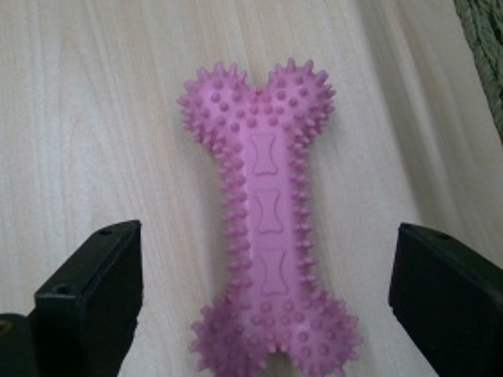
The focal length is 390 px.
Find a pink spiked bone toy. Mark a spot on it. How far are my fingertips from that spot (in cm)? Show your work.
Where the fingertips would meet: at (259, 239), depth ≈ 11.2 cm
Pink spiked bone toy: at (274, 312), depth ≈ 13.1 cm
Forward = object depth - fingertip depth = 13.1 - 11.2 = 1.9 cm
Right of the fingertips ≈ 0.7 cm
Down from the fingertips ≈ 2.6 cm
Straight-line distance = sqrt(forward^2 + right^2 + down^2) = sqrt(1.9^2 + 0.7^2 + 2.6^2) = 3.3 cm
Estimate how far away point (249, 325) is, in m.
0.131
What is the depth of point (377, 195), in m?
0.165
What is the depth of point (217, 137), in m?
0.146
